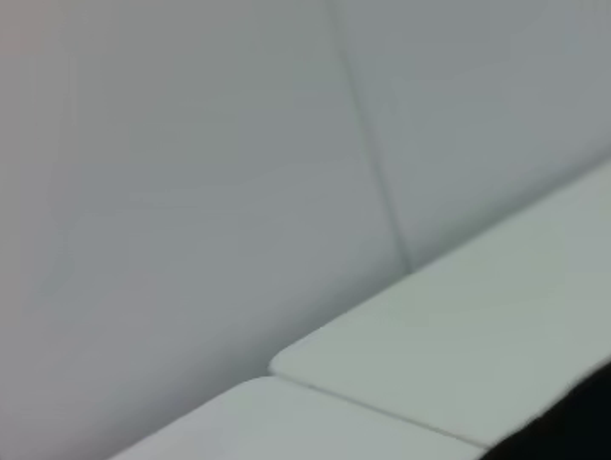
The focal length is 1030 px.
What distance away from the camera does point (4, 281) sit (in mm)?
756

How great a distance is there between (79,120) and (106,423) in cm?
23.1

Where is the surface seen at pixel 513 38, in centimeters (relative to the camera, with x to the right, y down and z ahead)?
(19.6, -18.1, 97.1)

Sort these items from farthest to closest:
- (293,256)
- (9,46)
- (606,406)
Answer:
(293,256) → (9,46) → (606,406)

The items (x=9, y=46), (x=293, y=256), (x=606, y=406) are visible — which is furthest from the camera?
(x=293, y=256)

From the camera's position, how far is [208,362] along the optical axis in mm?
841

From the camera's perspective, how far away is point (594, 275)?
779 mm

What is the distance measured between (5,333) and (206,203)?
0.595ft

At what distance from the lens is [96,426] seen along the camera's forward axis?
79.6 centimetres

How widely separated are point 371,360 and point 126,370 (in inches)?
7.58

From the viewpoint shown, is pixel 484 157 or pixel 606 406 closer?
pixel 606 406

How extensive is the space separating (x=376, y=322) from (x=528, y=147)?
0.921ft

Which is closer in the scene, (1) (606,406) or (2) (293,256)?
(1) (606,406)

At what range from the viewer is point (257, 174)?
0.850 meters

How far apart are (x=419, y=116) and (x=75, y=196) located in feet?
1.056

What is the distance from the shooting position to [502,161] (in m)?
0.985

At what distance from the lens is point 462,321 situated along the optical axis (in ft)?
2.547

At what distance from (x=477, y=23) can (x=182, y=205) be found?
332 mm

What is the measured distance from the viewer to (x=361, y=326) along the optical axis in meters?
0.836

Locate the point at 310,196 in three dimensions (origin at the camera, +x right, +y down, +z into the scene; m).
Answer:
(0.004, -0.028, 0.878)

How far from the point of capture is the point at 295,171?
2.851 feet

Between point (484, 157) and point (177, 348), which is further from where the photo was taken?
point (484, 157)

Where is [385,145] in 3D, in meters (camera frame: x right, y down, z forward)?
(0.071, -0.075, 0.913)
